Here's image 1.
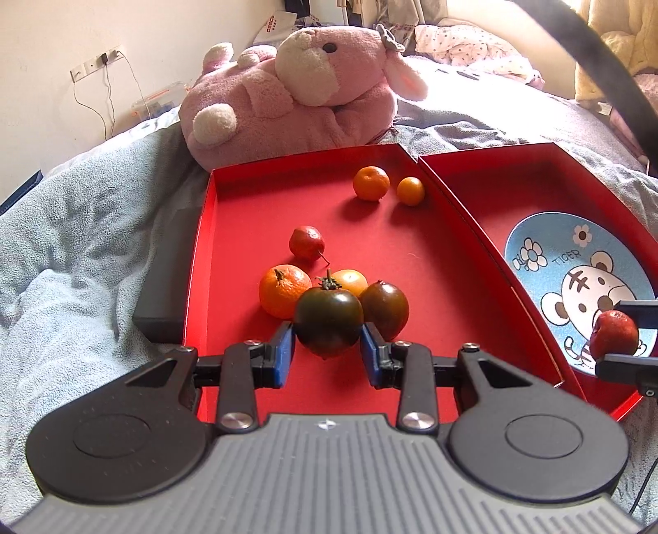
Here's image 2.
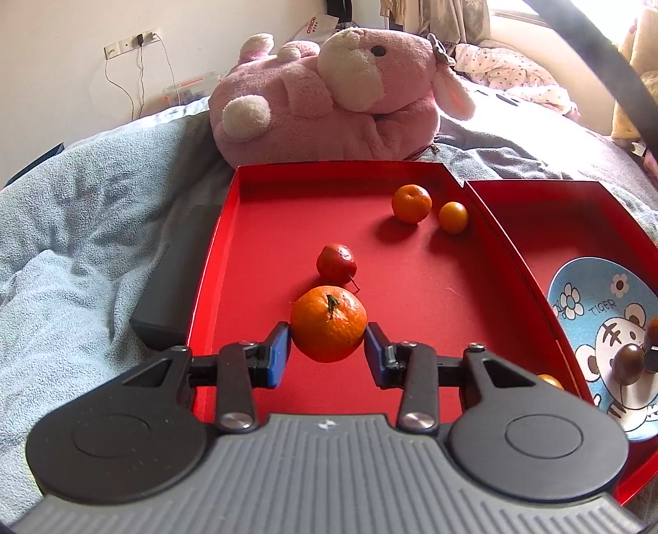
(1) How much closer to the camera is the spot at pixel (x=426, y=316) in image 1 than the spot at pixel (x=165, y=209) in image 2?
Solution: 0.149 m
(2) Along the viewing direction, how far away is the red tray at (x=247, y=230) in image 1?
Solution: 0.312 m
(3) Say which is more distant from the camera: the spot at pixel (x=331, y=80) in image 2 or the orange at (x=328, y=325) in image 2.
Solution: the spot at pixel (x=331, y=80) in image 2
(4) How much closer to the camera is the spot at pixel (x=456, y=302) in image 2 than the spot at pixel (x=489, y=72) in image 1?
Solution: 0.973 m
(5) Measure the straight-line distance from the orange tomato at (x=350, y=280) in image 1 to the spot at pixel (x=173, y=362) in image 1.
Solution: 0.152 m
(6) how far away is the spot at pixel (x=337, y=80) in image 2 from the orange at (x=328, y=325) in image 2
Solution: 0.343 m
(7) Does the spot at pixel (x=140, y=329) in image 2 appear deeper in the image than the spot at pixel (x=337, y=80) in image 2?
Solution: no
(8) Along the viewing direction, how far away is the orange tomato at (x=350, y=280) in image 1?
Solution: 0.223 m
